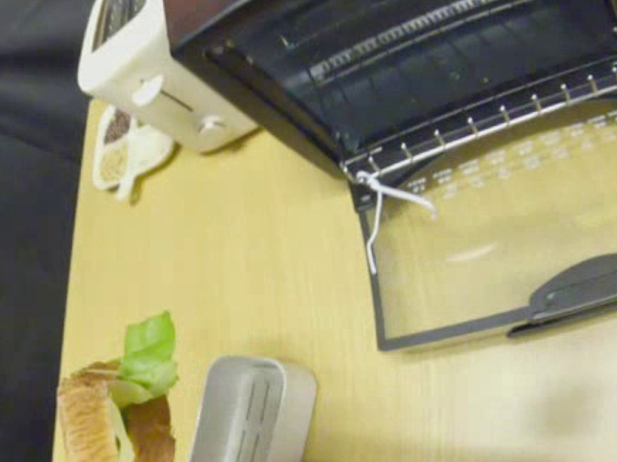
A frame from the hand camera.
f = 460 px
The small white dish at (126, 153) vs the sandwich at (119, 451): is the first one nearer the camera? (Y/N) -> N
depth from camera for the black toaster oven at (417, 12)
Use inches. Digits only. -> 9.3
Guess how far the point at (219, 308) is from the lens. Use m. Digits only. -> 0.430
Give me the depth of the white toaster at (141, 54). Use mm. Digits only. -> 366
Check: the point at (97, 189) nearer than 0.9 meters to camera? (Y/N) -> Y
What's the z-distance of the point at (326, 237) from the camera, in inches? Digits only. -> 15.7
